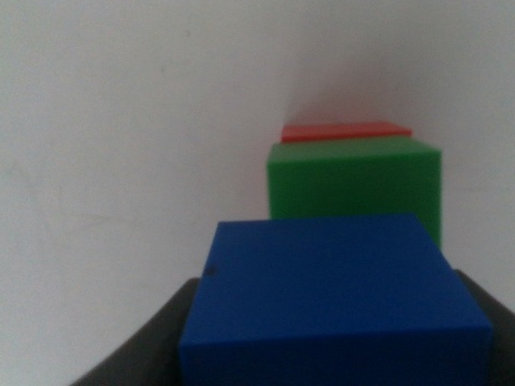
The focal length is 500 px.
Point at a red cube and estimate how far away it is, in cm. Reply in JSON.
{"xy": [345, 131], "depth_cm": 22.1}
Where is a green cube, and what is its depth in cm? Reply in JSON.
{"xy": [353, 193], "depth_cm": 17.5}
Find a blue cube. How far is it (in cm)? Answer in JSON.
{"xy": [333, 303], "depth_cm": 10.6}
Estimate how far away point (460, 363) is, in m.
0.10
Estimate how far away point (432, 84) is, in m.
0.24
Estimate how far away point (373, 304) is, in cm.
10.5
